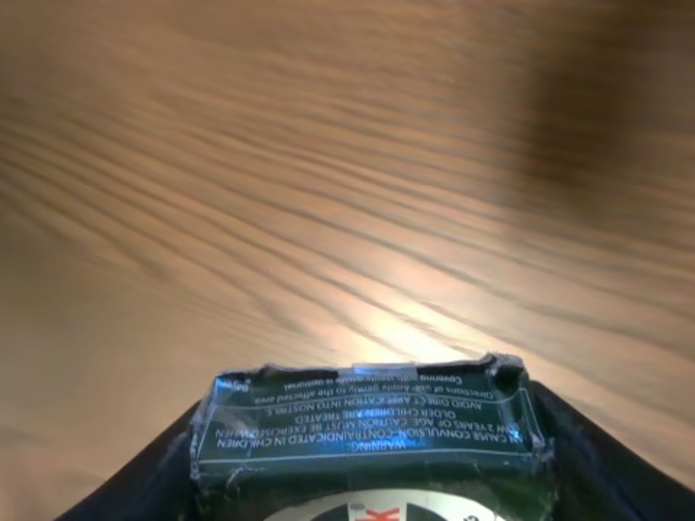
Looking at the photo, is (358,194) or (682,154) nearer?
(682,154)

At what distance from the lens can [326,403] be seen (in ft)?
0.234

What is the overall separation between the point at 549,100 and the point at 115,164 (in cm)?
23.1

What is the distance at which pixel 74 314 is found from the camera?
324mm

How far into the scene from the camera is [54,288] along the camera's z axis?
0.326 metres

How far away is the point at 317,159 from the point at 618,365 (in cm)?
15.3

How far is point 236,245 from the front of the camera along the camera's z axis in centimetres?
24.8

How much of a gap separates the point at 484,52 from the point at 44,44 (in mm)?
249

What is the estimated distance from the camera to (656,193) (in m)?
0.162

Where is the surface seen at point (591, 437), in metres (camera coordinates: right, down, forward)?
(0.035, 0.026, 0.067)

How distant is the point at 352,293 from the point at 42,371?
0.915 feet

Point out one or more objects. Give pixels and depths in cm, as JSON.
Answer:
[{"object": "packet", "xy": [369, 433], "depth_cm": 6.7}]

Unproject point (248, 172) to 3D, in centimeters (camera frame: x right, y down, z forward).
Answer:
(-4.9, -4.3, 23.3)

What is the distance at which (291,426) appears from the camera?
0.228ft

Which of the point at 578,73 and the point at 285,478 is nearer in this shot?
the point at 285,478

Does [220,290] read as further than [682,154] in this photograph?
Yes

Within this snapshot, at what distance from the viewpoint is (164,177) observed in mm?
257

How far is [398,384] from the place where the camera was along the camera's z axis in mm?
73
